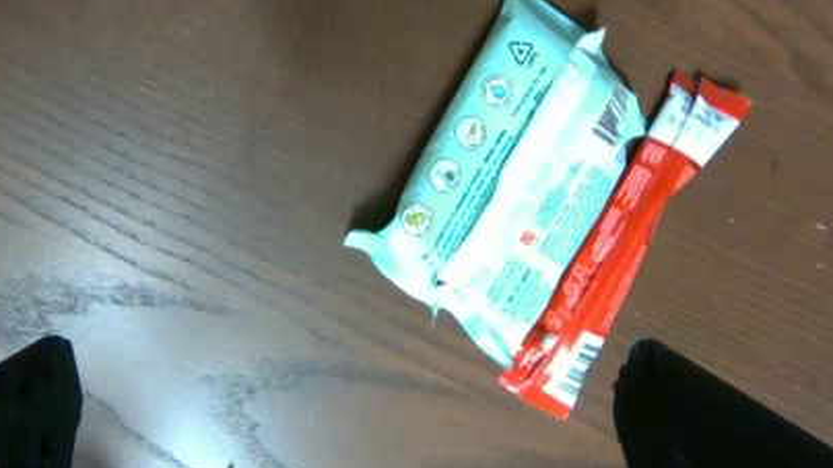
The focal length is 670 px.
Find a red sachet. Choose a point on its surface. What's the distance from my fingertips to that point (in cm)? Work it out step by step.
Where the fingertips would meet: pixel (335, 376), depth ≈ 9.5 cm
Red sachet: pixel (615, 252), depth ≈ 27.2 cm
Forward = object depth − fingertip depth = 27.2 − 9.5 = 17.7 cm
Right of the fingertips ≈ 11.2 cm
Down from the fingertips ≈ 1.2 cm
Total distance = √(forward² + right² + down²) = √(17.7² + 11.2² + 1.2²) = 21.0 cm
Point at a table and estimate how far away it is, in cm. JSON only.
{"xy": [89, 77], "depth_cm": 25.5}
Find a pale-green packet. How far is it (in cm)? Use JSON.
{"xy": [512, 170], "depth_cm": 25.3}
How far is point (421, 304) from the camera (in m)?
0.280
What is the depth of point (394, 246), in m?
0.252
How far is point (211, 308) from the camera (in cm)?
27.0
